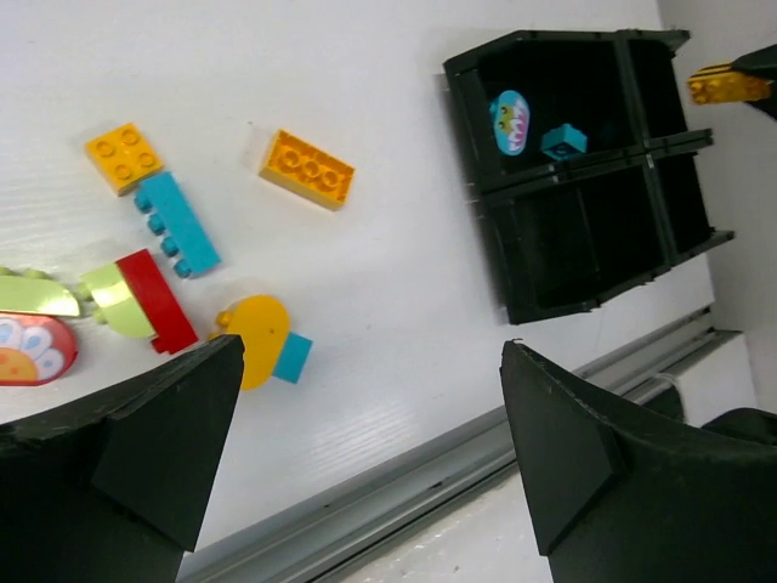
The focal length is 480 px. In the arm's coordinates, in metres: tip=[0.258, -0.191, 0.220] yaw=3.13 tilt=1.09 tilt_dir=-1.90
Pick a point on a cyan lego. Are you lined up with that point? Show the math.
Cyan lego: at (565, 142)
Where the gripper would land if it went straight down: (225, 350)
Offset right in the image ~ 0.311 m
Offset up in the image ~ 0.210 m
Image right, in the arm's axes = (cos(yaw), sin(yaw)) = (cos(3.13), sin(3.13)) = (-1.000, 0.012)
Image up, in the arm's axes = (-sin(yaw), cos(yaw)) = (-0.012, -1.000)
Move = offset right * image right + offset up * image up = 0.311 * (-1.000, 0.012) + 0.210 * (-0.012, -1.000) = (-0.314, -0.206) m
Goal = tip + move = (0.258, -0.191) + (-0.314, -0.206) = (-0.056, -0.397) m
Length of the move = sqrt((-0.314)**2 + (-0.206)**2) = 0.376 m
Lined up (within 0.02 m)? 0.376 >= 0.02, so no
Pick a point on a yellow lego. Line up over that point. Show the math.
Yellow lego: at (298, 167)
Where the gripper would land if it went straight down: (225, 350)
Offset right in the image ~ 0.041 m
Offset up in the image ~ 0.133 m
Image right, in the arm's axes = (cos(yaw), sin(yaw)) = (cos(3.13), sin(3.13)) = (-1.000, 0.012)
Image up, in the arm's axes = (-sin(yaw), cos(yaw)) = (-0.012, -1.000)
Move = offset right * image right + offset up * image up = 0.041 * (-1.000, 0.012) + 0.133 * (-0.012, -1.000) = (-0.043, -0.133) m
Goal = tip + move = (0.258, -0.191) + (-0.043, -0.133) = (0.215, -0.324) m
Length of the move = sqrt((-0.043)**2 + (-0.133)**2) = 0.140 m
Lined up before the move (within 0.02 m)? 0.140 >= 0.02, so no
